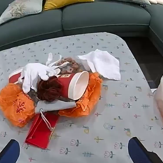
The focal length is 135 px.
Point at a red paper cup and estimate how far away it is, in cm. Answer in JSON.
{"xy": [74, 86], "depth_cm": 31.7}
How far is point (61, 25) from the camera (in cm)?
86.6
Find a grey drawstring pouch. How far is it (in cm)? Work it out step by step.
Position in the image: (55, 106)
Edges: (35, 107), (74, 101)
Size in the image = sqrt((74 - 35)**2 + (107 - 101)**2) = 39 px
Physical size ~ 9.6 cm
Depth = focal length * physical size / size in the image = 135 * 9.6 / 39 = 33.2 cm
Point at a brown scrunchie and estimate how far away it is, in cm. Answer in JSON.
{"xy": [70, 65], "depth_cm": 43.8}
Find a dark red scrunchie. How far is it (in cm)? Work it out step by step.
Position in the image: (49, 88)
Edges: (47, 79), (52, 101)
Size in the image = sqrt((52 - 47)**2 + (101 - 79)**2) = 23 px
Physical size ~ 5.8 cm
Depth = focal length * physical size / size in the image = 135 * 5.8 / 23 = 34.0 cm
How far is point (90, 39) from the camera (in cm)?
52.0
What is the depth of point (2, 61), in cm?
52.9
